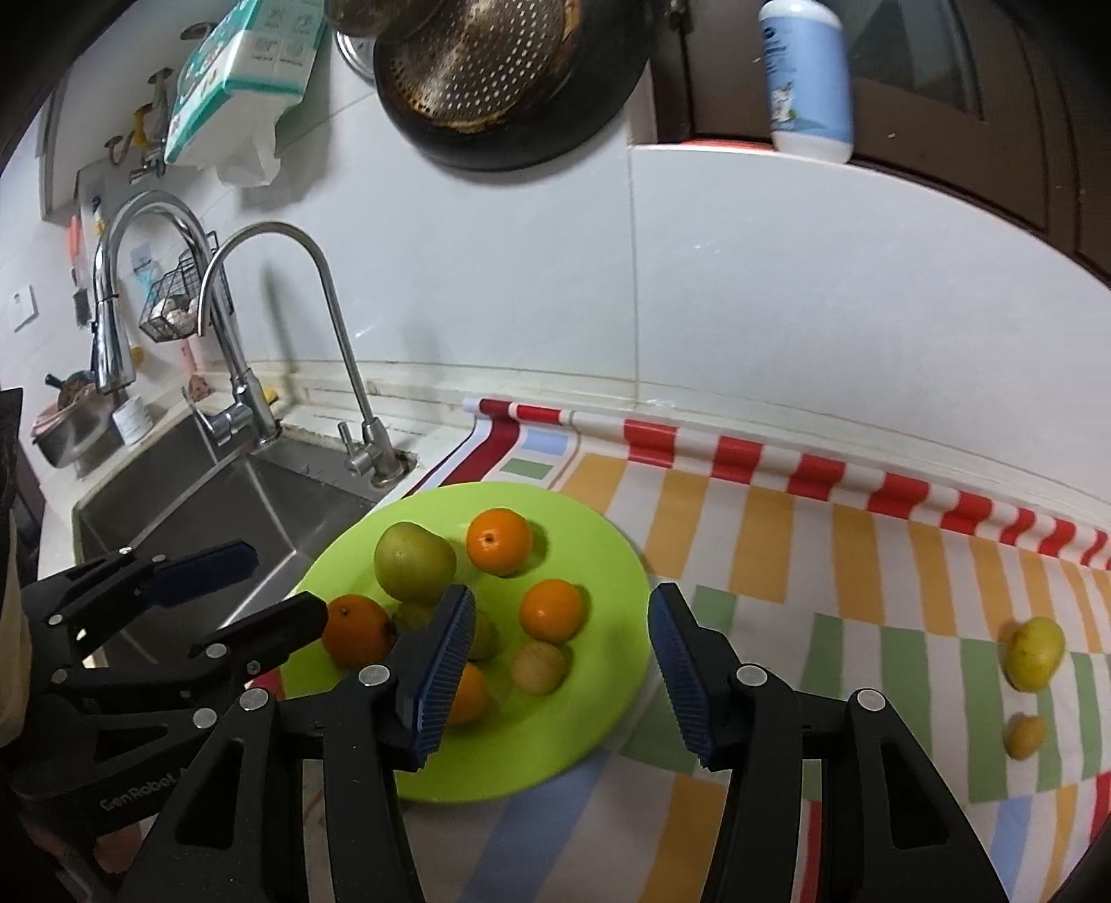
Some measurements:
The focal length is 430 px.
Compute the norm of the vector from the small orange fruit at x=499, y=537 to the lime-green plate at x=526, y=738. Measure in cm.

11.8 cm

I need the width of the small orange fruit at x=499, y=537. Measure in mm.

41 mm

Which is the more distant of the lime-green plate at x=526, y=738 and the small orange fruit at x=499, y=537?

The small orange fruit

